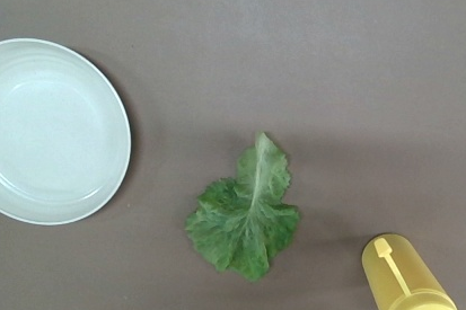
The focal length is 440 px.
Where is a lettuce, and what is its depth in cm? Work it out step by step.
Pixel: (245, 214)
Endpoints: (206, 260), (290, 173)
Span in the image = √((290 - 206)² + (260 - 173)²) = 121 px
Real span ≈ 14.0 cm
Distance = focal length × real span / span in the image = 440 × 14.0 / 121 = 50.9 cm
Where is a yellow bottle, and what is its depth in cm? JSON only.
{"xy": [414, 293], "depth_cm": 36.6}
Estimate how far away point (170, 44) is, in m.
0.460
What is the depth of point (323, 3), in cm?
45.0
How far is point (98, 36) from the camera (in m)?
0.458
